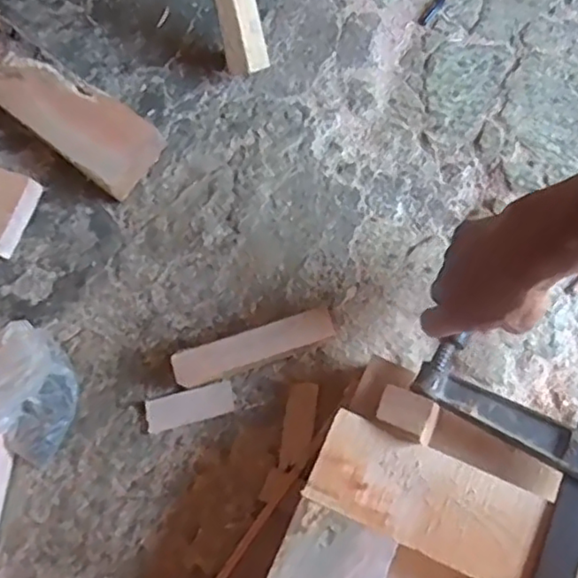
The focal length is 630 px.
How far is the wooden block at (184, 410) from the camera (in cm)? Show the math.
Opposite edges: (145, 419), (234, 395)
Physical size ≈ 8.4 cm
Apparent size = √((234 − 145)² + (419 − 395)²) = 92 px
Distance = focal length × physical size / apparent size = 630 × 8.4 / 92 = 57.5 cm
